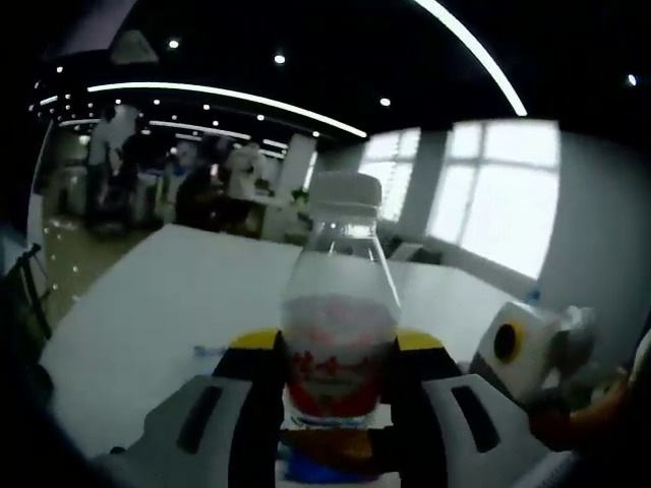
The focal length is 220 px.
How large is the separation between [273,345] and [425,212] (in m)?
3.098

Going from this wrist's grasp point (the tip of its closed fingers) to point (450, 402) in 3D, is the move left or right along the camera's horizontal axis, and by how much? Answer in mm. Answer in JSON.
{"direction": "right", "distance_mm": 38}

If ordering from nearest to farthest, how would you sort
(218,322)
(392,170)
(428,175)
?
(218,322), (428,175), (392,170)

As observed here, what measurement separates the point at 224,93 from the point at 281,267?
390.0 cm

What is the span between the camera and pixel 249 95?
304.1 centimetres

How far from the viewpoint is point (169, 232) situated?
0.778 metres

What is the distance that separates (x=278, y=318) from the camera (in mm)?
495

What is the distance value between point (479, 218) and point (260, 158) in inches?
108.69

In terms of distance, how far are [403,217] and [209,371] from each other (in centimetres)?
329.6

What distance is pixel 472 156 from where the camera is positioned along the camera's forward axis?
7.337ft

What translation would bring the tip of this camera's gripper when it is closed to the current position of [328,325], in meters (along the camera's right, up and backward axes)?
(0.000, 0.017, 0.048)

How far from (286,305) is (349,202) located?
51 mm

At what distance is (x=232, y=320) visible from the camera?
0.425 m

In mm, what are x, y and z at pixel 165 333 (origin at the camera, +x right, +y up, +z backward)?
(-327, -186, -291)

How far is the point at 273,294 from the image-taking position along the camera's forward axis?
60.5 centimetres

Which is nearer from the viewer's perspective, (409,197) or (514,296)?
(514,296)

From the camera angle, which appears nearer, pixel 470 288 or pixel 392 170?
pixel 470 288

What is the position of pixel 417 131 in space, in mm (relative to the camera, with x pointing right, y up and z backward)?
(1414, 1804, -3154)

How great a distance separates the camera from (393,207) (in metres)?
3.482

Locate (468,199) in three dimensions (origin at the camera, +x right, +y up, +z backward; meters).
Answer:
(1.666, 0.474, -2.281)

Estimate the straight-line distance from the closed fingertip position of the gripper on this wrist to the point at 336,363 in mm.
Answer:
48

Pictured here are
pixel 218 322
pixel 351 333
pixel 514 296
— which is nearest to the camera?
pixel 351 333

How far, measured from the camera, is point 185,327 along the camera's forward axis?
33.6cm

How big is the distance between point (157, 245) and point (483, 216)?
9.273 ft

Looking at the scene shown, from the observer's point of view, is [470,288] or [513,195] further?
[513,195]

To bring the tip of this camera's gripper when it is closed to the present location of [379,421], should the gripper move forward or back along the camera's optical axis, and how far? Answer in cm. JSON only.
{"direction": "forward", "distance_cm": 13.1}

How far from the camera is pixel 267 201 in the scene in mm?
3034
